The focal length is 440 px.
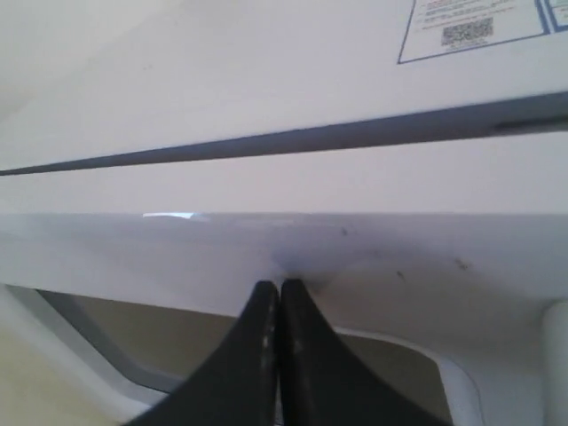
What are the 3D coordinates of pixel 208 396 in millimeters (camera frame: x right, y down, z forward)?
(-11, 30, 66)

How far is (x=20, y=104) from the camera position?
63.3 cm

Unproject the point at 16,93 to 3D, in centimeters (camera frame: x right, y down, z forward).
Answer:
(-37.6, -14.3, 62.3)

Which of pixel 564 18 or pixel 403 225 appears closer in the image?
pixel 403 225

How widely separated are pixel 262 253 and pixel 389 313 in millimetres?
38

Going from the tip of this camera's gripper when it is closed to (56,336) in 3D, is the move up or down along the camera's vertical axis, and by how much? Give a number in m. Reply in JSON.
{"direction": "down", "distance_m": 0.061}

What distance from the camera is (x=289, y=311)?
97 millimetres

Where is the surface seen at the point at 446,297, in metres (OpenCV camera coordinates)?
(0.040, 0.025, 0.106)

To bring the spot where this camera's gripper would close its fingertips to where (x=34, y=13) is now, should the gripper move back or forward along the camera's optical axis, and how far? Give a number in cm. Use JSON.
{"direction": "forward", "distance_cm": 41.2}

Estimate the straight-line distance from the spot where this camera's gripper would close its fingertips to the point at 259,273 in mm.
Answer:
13

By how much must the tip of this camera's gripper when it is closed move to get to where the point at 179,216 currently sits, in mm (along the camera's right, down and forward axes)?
(-29, -26, 4)

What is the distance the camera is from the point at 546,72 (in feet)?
0.387

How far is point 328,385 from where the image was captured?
70 millimetres

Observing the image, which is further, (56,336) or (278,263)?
(56,336)

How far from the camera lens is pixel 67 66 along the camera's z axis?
0.567 metres

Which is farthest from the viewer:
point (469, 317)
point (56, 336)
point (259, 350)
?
point (56, 336)

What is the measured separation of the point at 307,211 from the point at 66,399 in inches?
16.69

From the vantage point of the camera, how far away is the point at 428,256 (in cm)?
9.9

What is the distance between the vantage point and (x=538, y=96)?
0.368ft

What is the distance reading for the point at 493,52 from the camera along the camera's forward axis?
0.135 metres

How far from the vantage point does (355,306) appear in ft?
0.400

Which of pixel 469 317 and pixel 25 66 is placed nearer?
pixel 469 317

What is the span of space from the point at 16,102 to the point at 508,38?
67.7 cm

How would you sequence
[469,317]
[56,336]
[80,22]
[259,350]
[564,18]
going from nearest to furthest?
1. [259,350]
2. [469,317]
3. [564,18]
4. [56,336]
5. [80,22]

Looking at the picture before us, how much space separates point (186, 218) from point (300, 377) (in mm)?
63

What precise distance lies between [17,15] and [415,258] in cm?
61.4
